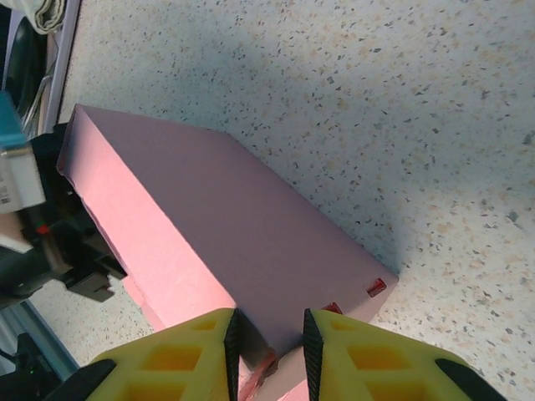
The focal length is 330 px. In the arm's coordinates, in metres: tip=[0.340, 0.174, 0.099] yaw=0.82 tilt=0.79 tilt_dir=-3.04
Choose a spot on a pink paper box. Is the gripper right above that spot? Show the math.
Pink paper box: at (209, 233)
Spot straight below the gripper: (286, 319)
Error right in the image ≈ -0.035 m
Error up in the image ≈ 0.025 m
Image right, in the arm's axes = (cos(yaw), sin(yaw)) = (cos(0.82), sin(0.82)) = (0.682, 0.731)
Image up, in the arm's axes = (-sin(yaw), cos(yaw)) = (-0.731, 0.682)
Move = error right × image right + error up × image up = -0.035 × (0.682, 0.731) + 0.025 × (-0.731, 0.682) = (-0.042, -0.009) m
Target = tip + move = (0.340, 0.174) + (-0.042, -0.009) = (0.298, 0.165) m
Distance to move = √((-0.042)² + (-0.009)²) = 0.043 m
Lined up (within 0.02 m)? 0.043 ≥ 0.02, so no
